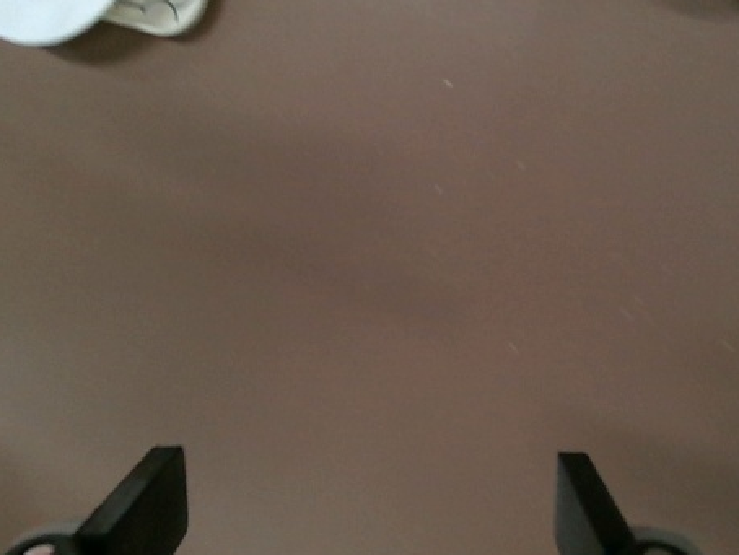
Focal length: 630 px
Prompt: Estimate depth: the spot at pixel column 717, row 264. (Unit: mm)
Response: 327 millimetres.

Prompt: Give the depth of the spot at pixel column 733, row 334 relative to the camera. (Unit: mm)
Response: 331 millimetres.

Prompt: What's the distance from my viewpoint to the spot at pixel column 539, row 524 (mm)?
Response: 403 millimetres.

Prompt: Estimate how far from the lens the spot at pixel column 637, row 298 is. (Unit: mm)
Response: 348 millimetres.

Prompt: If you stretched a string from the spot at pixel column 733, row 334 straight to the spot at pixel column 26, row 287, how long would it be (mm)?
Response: 535 millimetres.

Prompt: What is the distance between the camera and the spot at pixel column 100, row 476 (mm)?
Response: 565 millimetres.

